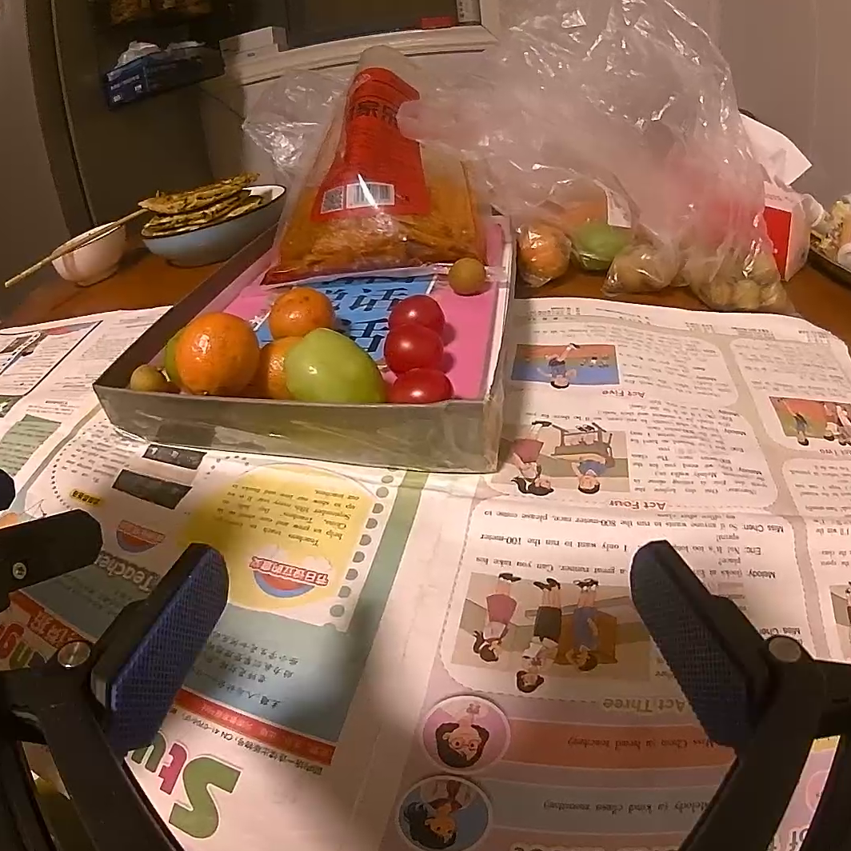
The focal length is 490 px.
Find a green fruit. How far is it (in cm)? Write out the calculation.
Location: (328, 369)
Opposite edges: (285, 365), (376, 365)
Span in pixels = 376 - 285 = 91 px
Actual span ≈ 4.0 cm
Distance from the camera = focal length * actual span / span in pixels = 490 * 4.0 / 91 = 21.5 cm
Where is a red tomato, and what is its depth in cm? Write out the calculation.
Location: (421, 384)
Opposite edges: (390, 385), (451, 385)
Span in pixels = 451 - 390 = 61 px
Actual span ≈ 2.7 cm
Distance from the camera = focal length * actual span / span in pixels = 490 * 2.7 / 61 = 21.7 cm
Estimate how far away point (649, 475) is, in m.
0.206
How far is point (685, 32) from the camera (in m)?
0.243
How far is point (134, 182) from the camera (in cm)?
95.5
